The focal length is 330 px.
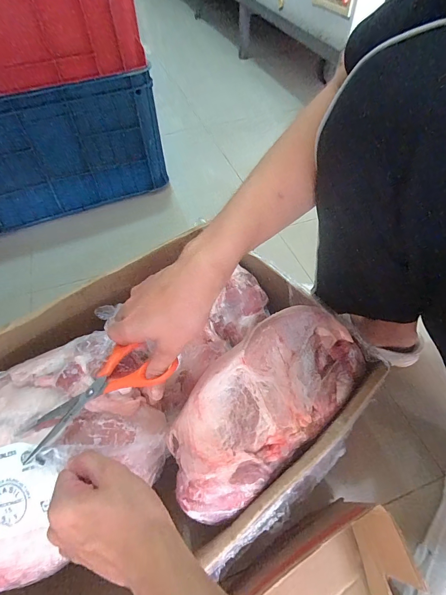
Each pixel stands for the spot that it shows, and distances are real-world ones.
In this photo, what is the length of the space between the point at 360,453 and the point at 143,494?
0.394 metres

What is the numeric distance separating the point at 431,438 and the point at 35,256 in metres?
0.901

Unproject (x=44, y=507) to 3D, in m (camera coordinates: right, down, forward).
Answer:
(-0.177, 0.208, 0.322)

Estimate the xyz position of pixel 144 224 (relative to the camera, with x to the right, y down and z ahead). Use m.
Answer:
(-0.210, -0.197, 0.878)

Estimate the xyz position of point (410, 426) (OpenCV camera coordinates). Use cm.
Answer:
(31.9, 21.8, 55.3)

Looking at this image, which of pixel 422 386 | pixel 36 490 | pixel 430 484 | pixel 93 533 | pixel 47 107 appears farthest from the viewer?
pixel 47 107

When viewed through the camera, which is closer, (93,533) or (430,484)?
(93,533)

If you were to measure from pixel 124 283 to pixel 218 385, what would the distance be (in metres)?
0.291

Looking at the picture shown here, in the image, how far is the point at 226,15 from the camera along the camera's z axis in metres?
1.752

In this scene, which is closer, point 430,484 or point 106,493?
point 106,493

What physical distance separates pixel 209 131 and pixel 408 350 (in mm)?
997

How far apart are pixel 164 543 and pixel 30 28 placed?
3.053ft

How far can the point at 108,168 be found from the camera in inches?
33.69

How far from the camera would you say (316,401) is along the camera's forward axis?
0.397 metres

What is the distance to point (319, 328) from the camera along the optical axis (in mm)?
425

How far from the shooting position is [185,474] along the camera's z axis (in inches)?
12.99

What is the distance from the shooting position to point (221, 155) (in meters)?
1.266

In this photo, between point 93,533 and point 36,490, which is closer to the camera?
point 93,533

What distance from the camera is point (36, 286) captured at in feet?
2.468

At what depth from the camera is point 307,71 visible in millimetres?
1392

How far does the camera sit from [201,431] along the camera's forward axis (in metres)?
0.343

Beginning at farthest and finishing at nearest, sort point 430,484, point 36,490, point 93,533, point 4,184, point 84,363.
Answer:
point 4,184 > point 430,484 > point 84,363 > point 36,490 > point 93,533

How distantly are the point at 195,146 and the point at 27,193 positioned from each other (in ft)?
2.052
